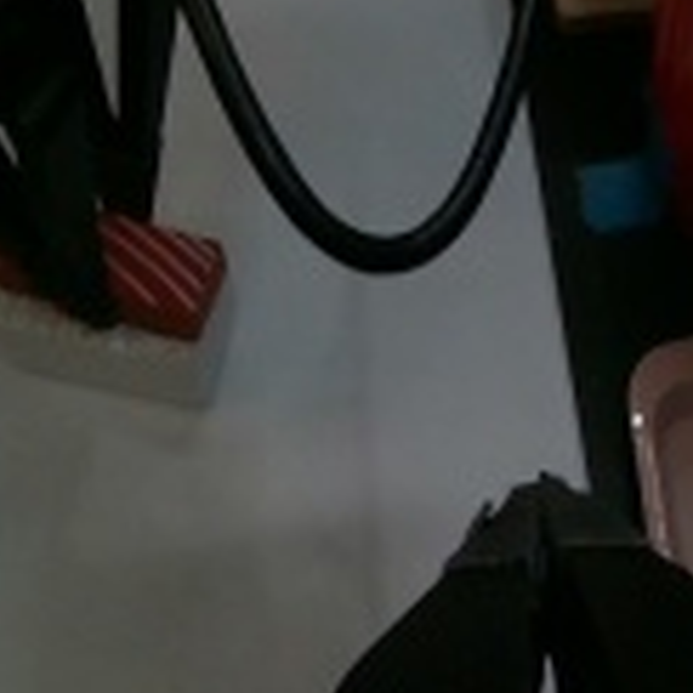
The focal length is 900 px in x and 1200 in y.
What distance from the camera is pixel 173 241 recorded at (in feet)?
0.962

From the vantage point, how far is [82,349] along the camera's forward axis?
305 mm

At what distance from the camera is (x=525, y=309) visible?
1.047ft

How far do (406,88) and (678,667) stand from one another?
0.995 ft

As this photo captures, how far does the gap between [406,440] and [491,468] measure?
3.0cm

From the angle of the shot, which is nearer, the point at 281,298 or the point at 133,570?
the point at 133,570

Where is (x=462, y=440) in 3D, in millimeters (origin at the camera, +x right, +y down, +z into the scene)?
(40, 24, 300)

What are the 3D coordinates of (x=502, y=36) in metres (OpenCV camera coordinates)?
(0.066, -0.097, 0.375)

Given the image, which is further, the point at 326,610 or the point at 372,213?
the point at 372,213

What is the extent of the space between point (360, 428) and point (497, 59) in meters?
0.139

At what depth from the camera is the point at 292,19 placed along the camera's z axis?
15.36 inches

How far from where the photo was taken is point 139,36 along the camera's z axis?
0.275 meters

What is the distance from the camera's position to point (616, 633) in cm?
9.0

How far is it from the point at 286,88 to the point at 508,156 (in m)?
0.092

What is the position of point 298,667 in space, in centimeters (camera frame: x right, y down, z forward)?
(-1.4, 7.4, 27.4)

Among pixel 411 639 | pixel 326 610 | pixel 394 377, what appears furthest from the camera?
pixel 394 377

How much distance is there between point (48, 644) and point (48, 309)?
3.11 inches

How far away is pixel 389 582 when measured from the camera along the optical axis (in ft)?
0.926

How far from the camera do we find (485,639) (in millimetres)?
92

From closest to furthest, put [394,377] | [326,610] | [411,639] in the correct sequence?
1. [411,639]
2. [326,610]
3. [394,377]

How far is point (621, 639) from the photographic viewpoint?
0.294 ft

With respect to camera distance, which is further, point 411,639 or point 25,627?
point 25,627

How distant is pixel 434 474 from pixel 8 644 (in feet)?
0.450
